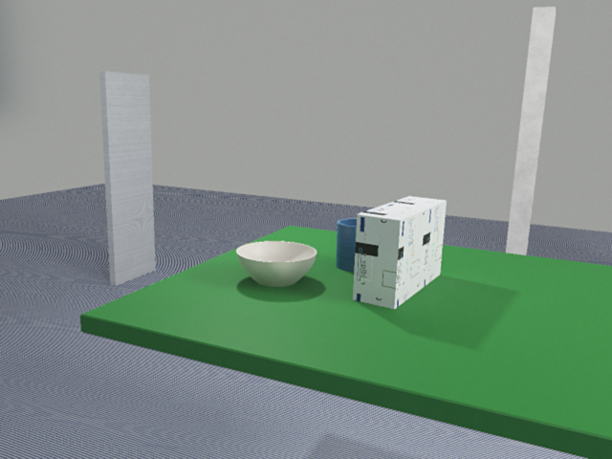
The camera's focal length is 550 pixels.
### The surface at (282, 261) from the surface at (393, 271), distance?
26.3 centimeters

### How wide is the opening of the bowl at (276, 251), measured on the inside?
14.2 centimeters

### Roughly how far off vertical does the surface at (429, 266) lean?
0°

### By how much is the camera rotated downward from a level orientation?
13°

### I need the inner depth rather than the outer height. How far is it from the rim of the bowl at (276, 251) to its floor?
4.8 centimeters

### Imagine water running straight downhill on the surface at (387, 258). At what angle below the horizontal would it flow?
90°

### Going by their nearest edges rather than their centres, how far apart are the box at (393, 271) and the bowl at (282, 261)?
9.0 centimeters

